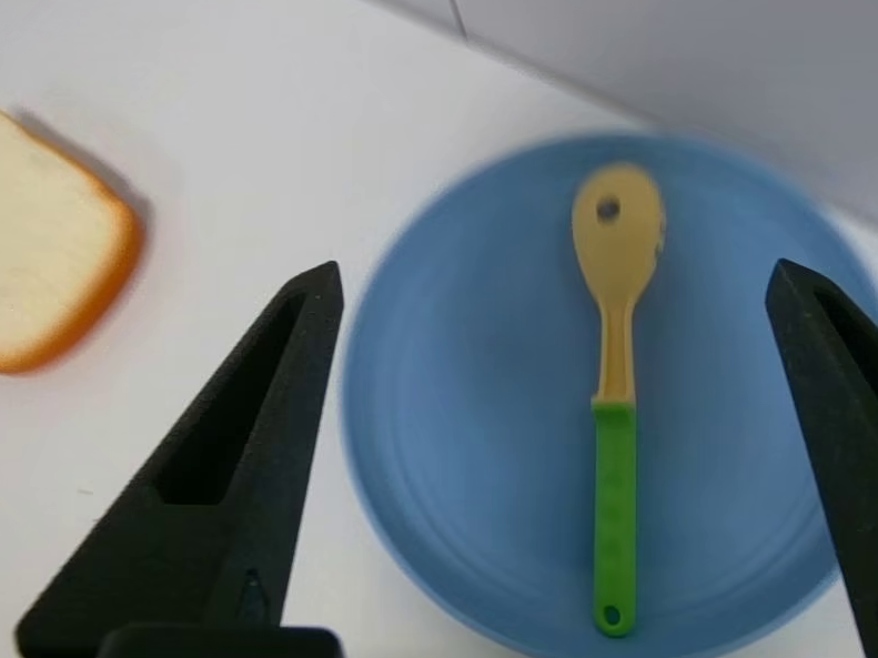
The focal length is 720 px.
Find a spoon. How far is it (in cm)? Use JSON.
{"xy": [619, 218], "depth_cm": 30.4}
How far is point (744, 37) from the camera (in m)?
0.248
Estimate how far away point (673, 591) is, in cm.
25.7
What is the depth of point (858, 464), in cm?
8.6
